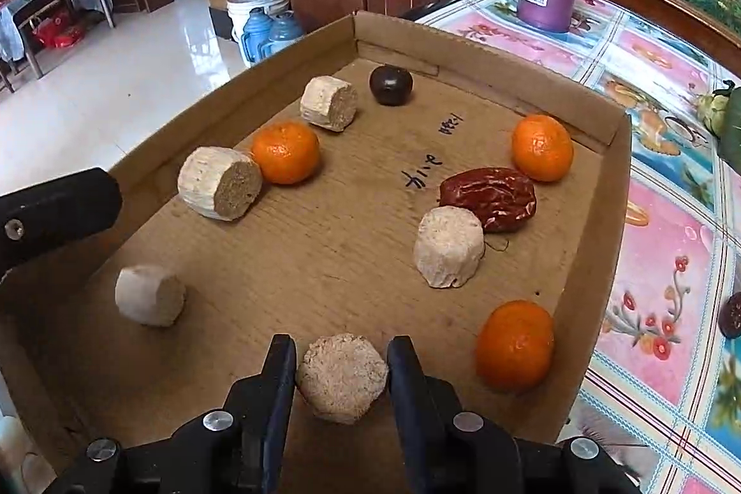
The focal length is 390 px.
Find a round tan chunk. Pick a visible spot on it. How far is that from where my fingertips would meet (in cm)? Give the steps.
Where the fingertips would meet: pixel (341, 352), depth: about 12.9 cm
Round tan chunk: pixel (342, 384), depth: about 10.7 cm
Ahead = object depth - fingertip depth = 10.7 - 12.9 = -2.2 cm
Right of the fingertips: about 0.0 cm
Down from the fingertips: about 0.4 cm
Distance = sqrt(ahead^2 + right^2 + down^2) = sqrt((-2.2)^2 + 0.0^2 + 0.4^2) = 2.2 cm
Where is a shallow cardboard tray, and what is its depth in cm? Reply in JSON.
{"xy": [609, 250], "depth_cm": 12.7}
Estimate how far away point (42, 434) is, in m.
0.095
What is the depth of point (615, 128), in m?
0.184
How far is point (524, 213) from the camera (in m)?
0.156
